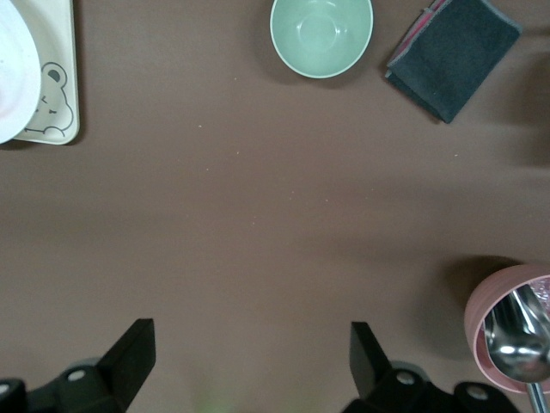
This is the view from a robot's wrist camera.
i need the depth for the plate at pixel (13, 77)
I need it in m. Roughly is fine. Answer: About 0.46 m
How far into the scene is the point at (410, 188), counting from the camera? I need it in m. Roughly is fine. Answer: About 0.50 m
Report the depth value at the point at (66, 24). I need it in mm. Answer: About 442 mm
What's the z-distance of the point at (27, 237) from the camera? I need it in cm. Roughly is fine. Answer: About 54 cm
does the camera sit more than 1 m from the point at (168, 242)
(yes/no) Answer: No
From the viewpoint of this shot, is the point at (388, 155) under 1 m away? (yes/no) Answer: Yes
